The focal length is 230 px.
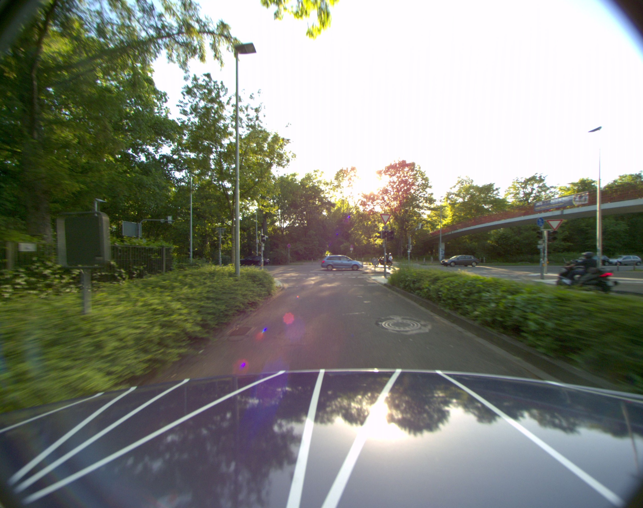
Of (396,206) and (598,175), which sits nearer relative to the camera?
(598,175)

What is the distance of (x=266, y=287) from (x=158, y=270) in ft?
19.1

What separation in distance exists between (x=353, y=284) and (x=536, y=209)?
2461 centimetres

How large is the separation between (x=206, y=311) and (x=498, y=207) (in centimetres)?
5673

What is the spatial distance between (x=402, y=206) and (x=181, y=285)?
40065mm

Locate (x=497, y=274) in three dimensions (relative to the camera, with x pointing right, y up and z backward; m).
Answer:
(15.69, -1.60, -20.29)

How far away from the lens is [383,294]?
31.6 feet

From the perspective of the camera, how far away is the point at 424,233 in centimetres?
4780

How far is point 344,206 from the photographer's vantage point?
74723mm

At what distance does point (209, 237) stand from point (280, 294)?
45891mm

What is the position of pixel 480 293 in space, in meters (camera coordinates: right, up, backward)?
(3.59, -0.85, -5.13)

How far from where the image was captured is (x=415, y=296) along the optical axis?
24.3 ft

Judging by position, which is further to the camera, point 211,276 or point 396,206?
point 396,206

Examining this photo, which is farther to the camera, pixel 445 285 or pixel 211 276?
pixel 211 276

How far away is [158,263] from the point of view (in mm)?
10184

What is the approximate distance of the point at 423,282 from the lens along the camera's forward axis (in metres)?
7.69

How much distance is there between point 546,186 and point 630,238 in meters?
26.6

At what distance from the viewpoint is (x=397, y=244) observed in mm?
45356

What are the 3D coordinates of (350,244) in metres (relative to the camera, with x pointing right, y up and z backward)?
(6.04, 2.53, -49.38)

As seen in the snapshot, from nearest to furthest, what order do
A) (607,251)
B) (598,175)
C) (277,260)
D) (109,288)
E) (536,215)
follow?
(109,288) < (598,175) < (536,215) < (277,260) < (607,251)

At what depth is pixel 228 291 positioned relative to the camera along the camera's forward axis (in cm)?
601

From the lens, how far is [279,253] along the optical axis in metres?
35.5

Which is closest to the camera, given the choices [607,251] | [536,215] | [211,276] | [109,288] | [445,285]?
[445,285]
